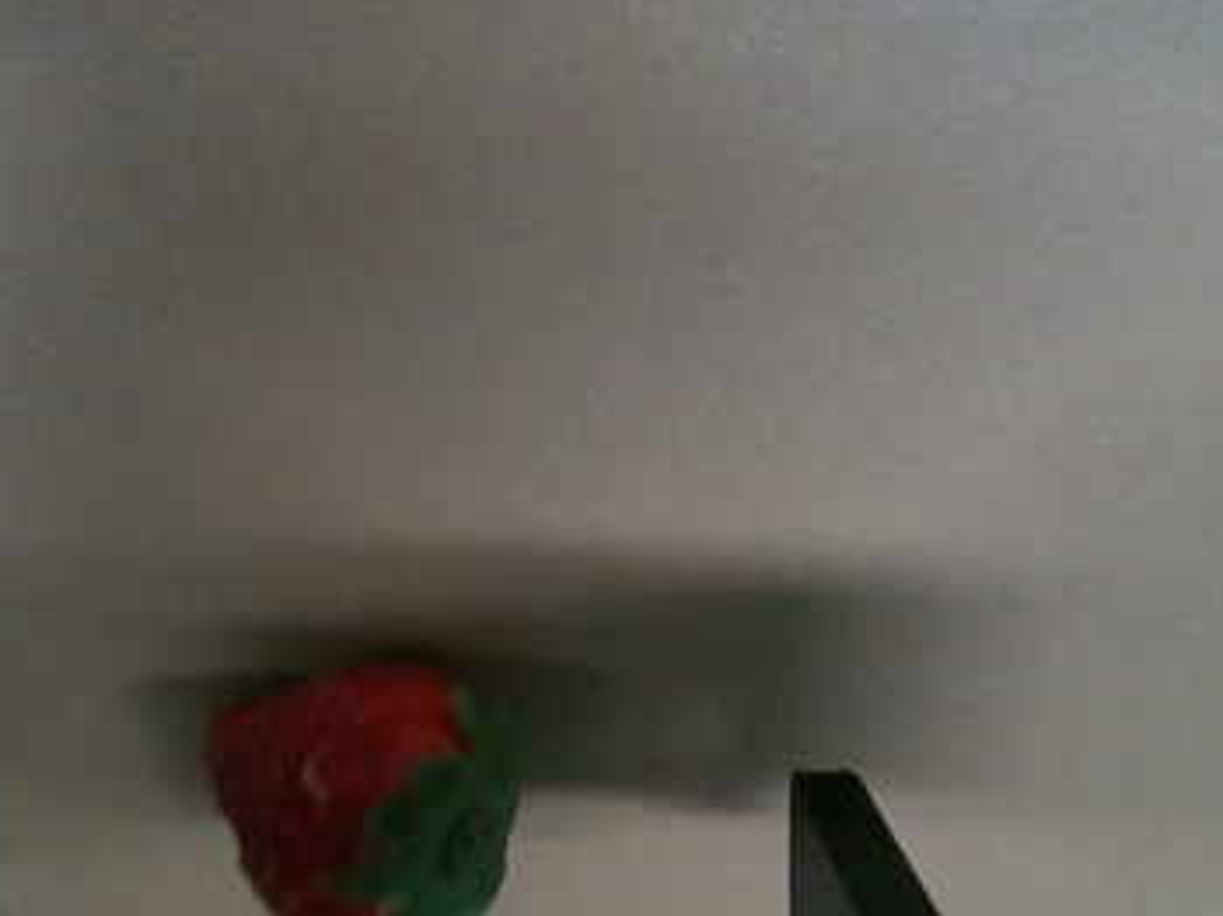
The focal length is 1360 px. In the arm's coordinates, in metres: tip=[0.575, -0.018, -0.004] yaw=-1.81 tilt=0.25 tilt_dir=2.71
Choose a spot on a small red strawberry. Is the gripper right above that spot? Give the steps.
Small red strawberry: pixel (361, 784)
Where the gripper would land: (395, 802)
Gap right in the image ≈ 0.000 m
Gap up in the image ≈ 0.018 m
Image right, in the arm's axes = (cos(yaw), sin(yaw)) = (cos(-1.81), sin(-1.81)) = (-0.237, -0.972)
Image up, in the arm's axes = (-sin(yaw), cos(yaw)) = (0.972, -0.237)
Move = gap right × image right + gap up × image up = 0.000 × (-0.237, -0.972) + 0.018 × (0.972, -0.237) = (0.017, -0.004) m
New position = tip + move = (0.575, -0.018) + (0.017, -0.004) = (0.592, -0.022) m
Distance to move = √(0.017² + (-0.004)²) = 0.017 m
Lined up (within 0.02 m)? 0.017 < 0.02, so yes
